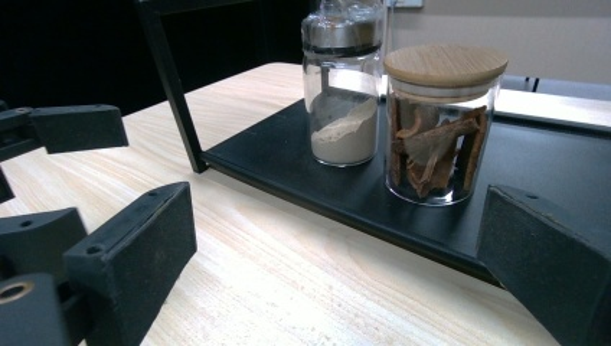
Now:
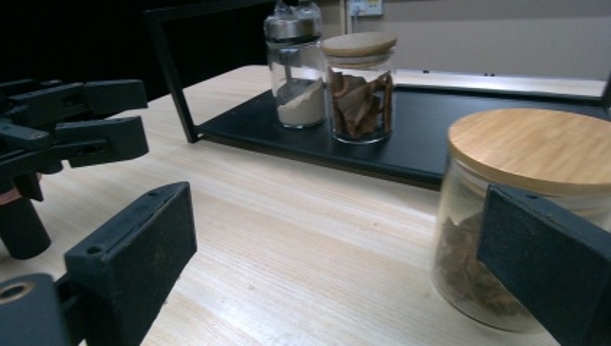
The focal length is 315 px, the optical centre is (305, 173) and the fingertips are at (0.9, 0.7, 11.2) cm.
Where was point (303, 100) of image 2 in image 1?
[348, 131]
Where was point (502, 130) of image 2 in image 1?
out of view
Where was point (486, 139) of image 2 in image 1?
out of view
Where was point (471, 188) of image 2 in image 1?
out of view
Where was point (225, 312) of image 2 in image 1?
out of view
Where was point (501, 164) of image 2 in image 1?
out of view
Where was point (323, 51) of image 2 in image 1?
[386, 70]
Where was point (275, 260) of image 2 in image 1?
out of view
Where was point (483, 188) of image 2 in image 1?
out of view
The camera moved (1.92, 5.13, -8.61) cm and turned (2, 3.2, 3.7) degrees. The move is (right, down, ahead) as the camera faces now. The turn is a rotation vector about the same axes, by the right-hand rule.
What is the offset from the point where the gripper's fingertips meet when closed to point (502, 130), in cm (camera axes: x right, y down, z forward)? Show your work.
Match in image 1: out of view, so can't triangulate
Depth: about 13.2 cm
Right of the camera = (x - centre x) * depth / focal length = (502 - 305) * 13.2 / 315 = 8.3 cm
Down from the camera = (y - centre y) * depth / focal length = (130 - 173) * 13.2 / 315 = -1.8 cm
From the fingertips = (right, down, depth) - fingertips = (8.3, -1.8, 13.2) - (0.9, 0.7, 11.2) = (7.4, -2.5, 2.0) cm
If I closed now, would that point be between the fingertips? no
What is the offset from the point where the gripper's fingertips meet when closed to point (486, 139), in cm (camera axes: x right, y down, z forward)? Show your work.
Match in image 1: out of view, so can't triangulate
Depth: about 12.7 cm
Right of the camera = (x - centre x) * depth / focal length = (486 - 305) * 12.7 / 315 = 7.3 cm
Down from the camera = (y - centre y) * depth / focal length = (139 - 173) * 12.7 / 315 = -1.4 cm
From the fingertips = (right, down, depth) - fingertips = (7.3, -1.4, 12.7) - (0.9, 0.7, 11.2) = (6.4, -2.1, 1.5) cm
If I closed now, would that point be between the fingertips? no
